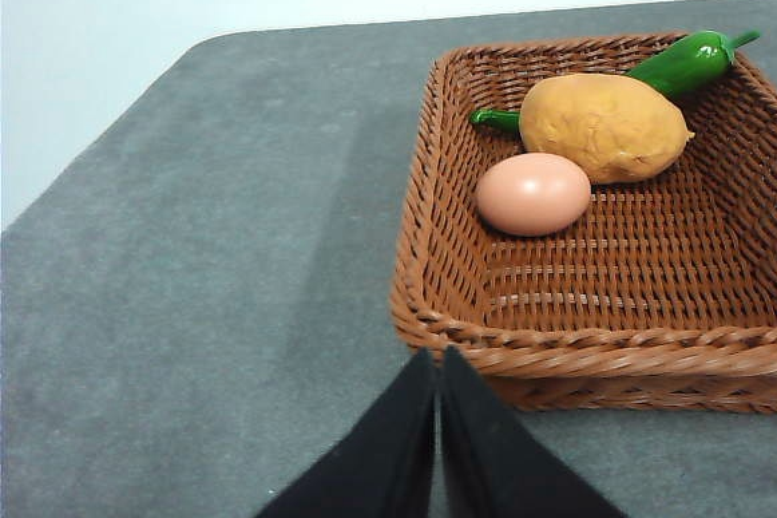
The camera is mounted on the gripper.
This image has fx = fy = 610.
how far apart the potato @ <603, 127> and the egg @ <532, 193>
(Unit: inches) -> Best guess: 2.3 in.
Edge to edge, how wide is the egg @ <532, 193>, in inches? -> 2.3 in or so.
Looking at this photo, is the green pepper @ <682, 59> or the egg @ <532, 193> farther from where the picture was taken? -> The green pepper, by depth.
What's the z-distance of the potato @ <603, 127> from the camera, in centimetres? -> Somewhere near 32.4 cm.
